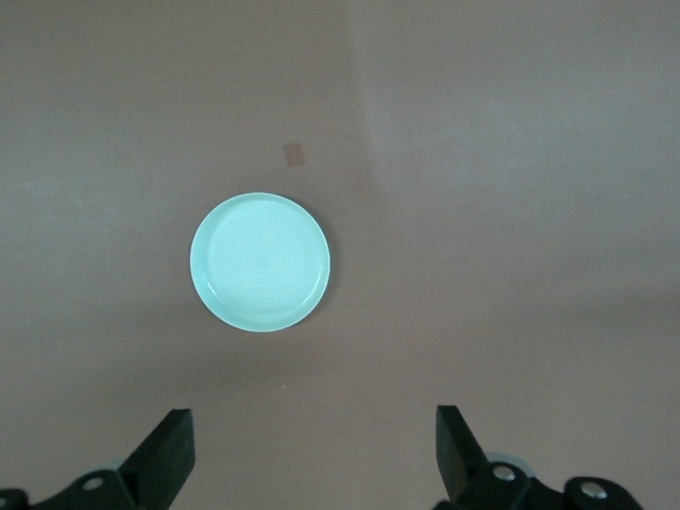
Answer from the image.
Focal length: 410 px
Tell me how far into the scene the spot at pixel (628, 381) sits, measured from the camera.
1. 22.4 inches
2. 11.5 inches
1

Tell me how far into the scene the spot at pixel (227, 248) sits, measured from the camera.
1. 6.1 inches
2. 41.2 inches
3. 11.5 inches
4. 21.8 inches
4

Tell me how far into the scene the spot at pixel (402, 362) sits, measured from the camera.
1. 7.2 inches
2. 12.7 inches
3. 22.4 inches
3

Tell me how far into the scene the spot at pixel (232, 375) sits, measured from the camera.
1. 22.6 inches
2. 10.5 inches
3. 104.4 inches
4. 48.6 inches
1

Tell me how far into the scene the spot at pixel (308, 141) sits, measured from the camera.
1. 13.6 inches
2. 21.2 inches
2

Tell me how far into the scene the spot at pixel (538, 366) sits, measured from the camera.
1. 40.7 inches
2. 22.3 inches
2

